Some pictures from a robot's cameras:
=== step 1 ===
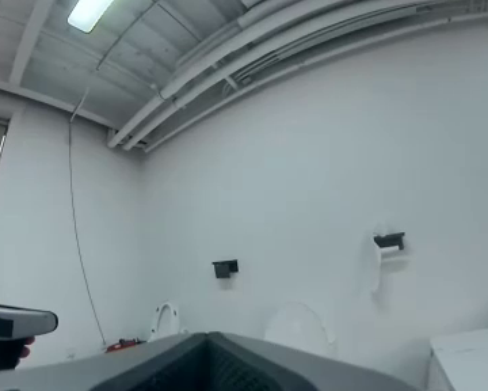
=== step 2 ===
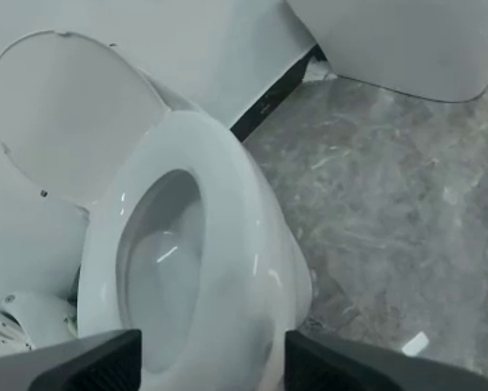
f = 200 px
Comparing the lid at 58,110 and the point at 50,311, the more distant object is the point at 50,311.
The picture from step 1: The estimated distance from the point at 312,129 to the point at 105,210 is 208 centimeters.
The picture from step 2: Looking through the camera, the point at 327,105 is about 80 centimeters away.
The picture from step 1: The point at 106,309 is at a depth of 148 centimeters.
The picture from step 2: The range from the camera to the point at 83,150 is 38 centimeters.
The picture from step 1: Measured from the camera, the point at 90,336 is 124 centimeters away.
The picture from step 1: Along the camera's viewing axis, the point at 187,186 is 200 centimeters out.
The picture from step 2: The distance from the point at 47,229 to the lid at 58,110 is 74 centimeters.
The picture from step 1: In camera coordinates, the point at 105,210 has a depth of 184 centimeters.
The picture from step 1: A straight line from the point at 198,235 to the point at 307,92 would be 152 centimeters long.
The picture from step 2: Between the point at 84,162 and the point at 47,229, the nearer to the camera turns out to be the point at 84,162.
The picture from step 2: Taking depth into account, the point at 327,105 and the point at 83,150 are 84 centimeters apart.
